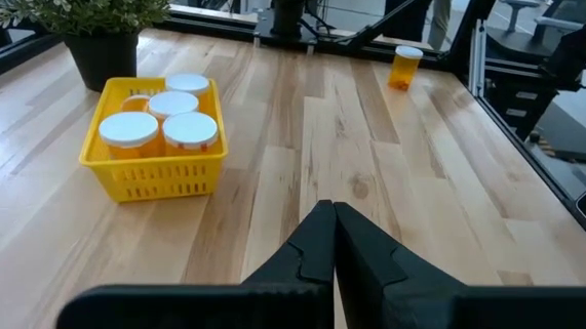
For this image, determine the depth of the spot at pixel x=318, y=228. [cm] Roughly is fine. approx. 8 cm
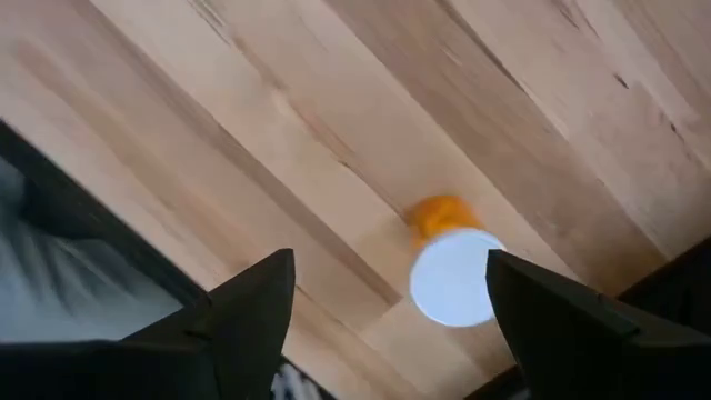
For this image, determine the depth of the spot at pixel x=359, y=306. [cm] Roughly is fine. approx. 24 cm
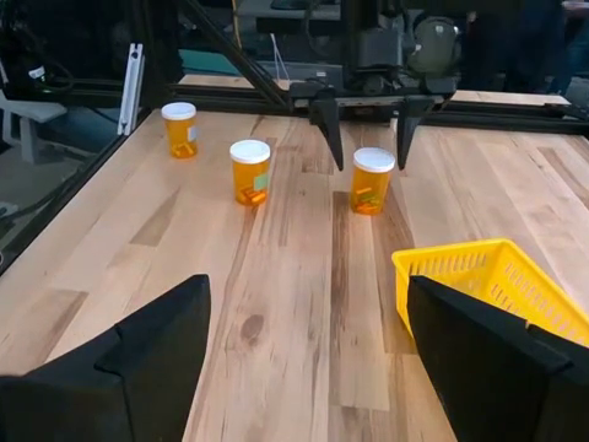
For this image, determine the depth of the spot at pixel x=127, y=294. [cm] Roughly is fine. approx. 36 cm
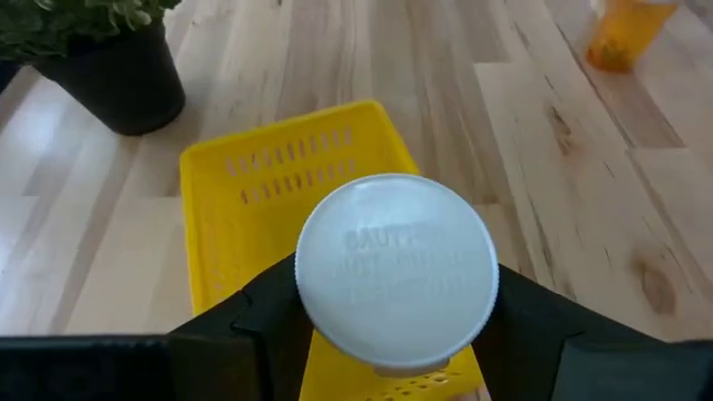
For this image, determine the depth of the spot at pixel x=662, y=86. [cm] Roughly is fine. approx. 29 cm
